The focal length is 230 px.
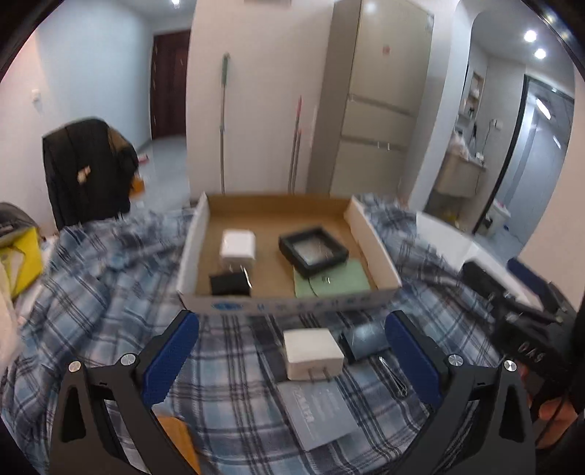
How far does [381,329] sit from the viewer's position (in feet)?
0.71

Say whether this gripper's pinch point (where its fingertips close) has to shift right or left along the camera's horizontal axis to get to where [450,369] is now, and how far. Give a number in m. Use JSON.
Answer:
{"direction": "right", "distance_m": 0.057}

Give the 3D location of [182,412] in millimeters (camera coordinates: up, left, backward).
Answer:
(-142, 94, -137)

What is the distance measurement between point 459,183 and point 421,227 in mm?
1847

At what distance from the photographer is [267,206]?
35.2cm

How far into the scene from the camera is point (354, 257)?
319mm

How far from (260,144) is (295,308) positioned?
60.73 inches

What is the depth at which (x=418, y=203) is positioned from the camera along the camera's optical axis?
67.75 inches

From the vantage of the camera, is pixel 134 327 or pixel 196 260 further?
pixel 196 260

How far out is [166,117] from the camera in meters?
3.09

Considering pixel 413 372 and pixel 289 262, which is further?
pixel 289 262

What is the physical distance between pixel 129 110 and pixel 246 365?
3.72 metres

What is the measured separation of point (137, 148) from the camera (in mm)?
2717

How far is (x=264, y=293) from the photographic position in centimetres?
25.5

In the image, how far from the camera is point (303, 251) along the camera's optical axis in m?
0.31

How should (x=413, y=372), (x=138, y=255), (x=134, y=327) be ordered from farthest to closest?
1. (x=138, y=255)
2. (x=134, y=327)
3. (x=413, y=372)

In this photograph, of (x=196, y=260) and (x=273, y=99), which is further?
(x=273, y=99)

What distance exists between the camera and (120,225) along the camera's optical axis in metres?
0.28

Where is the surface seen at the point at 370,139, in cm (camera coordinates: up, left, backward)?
(64.5, -47.2, -118.8)

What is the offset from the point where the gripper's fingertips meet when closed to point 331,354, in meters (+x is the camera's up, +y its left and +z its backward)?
(-0.054, -0.033, -0.038)

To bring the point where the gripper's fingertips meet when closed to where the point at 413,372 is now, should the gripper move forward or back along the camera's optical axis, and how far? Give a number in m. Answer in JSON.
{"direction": "back", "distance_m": 0.058}

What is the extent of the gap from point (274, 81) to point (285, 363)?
1630 mm

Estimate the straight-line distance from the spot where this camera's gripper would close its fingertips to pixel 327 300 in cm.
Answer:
10.5

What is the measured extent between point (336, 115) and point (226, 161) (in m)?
0.85

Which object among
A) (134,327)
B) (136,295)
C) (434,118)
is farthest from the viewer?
(434,118)

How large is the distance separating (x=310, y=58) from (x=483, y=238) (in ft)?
8.74

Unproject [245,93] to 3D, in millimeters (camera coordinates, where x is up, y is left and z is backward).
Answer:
(1045, 321, -1252)
